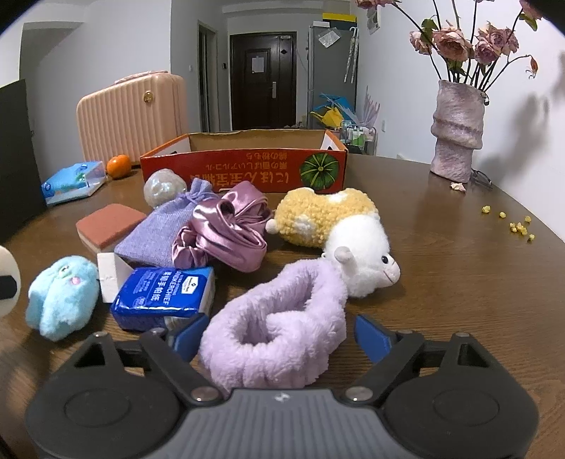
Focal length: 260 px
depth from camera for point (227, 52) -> 3.51 meters
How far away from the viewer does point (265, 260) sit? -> 0.25 meters
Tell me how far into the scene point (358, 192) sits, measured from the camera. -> 0.24 meters
